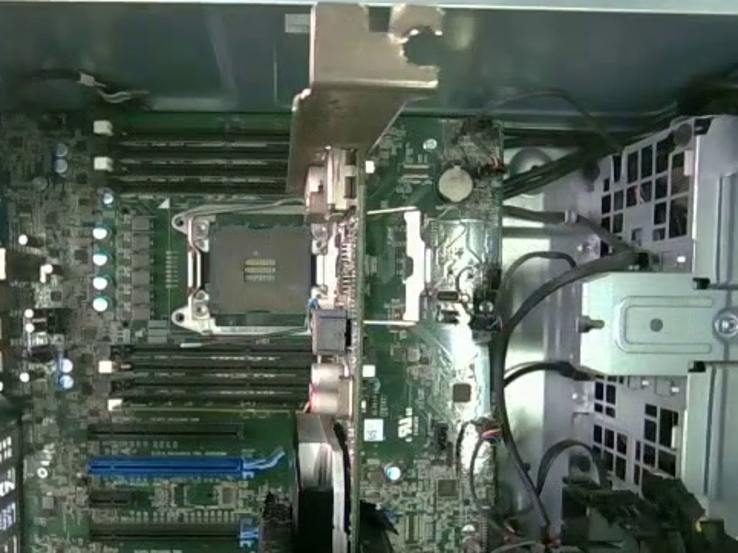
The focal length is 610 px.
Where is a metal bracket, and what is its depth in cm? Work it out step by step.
Location: (648, 323)
Opposite edges: (673, 273), (673, 374)
Apparent span = 374 - 273 = 101 px
Real span ≈ 4.8 cm
Distance = focal length · real span / apparent span = 610 · 4.8 / 101 = 29.0 cm
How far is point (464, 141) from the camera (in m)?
0.353
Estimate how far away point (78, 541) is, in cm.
36.3
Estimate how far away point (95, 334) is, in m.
0.356
